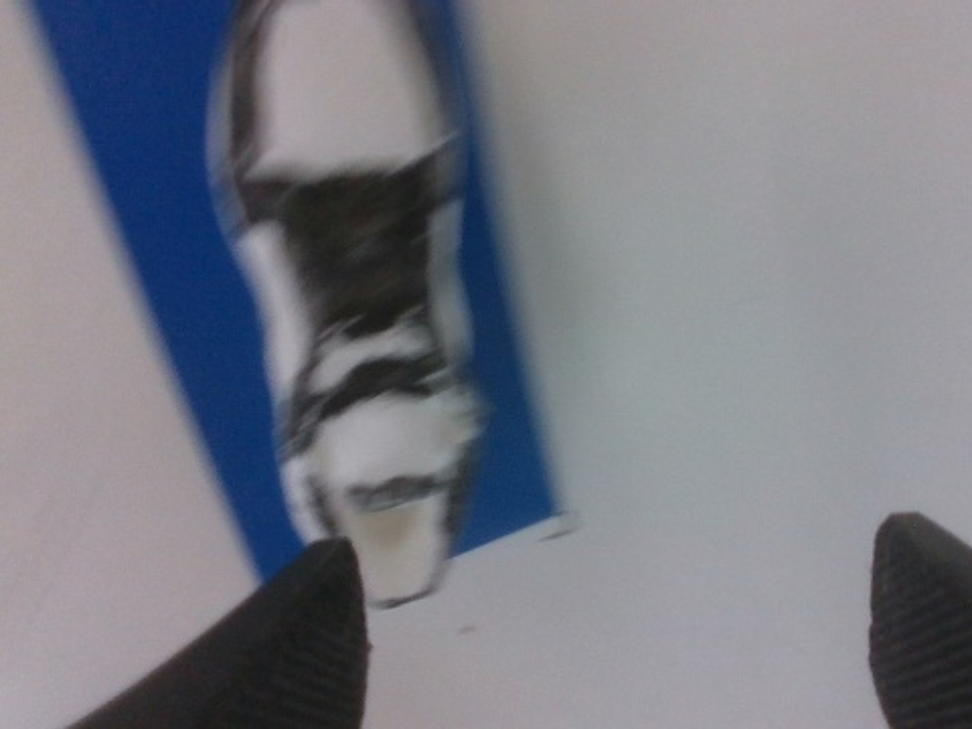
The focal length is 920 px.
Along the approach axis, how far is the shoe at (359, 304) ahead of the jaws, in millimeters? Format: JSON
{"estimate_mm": 112}
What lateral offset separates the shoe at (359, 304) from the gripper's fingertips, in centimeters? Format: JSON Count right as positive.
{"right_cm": -6.2}
